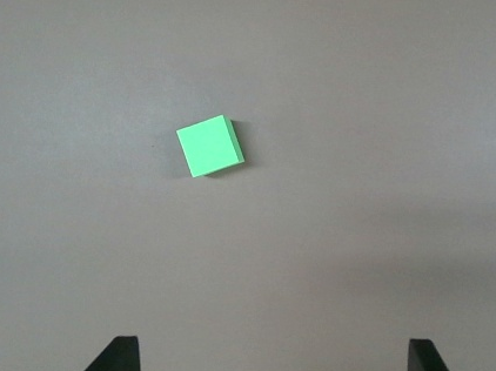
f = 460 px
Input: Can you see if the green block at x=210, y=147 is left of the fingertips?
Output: yes
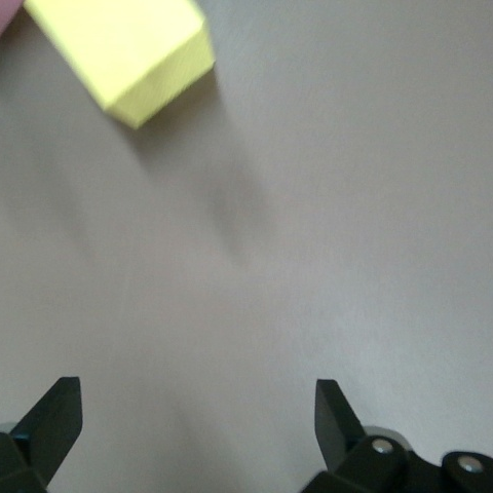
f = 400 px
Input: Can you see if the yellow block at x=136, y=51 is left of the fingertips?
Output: yes
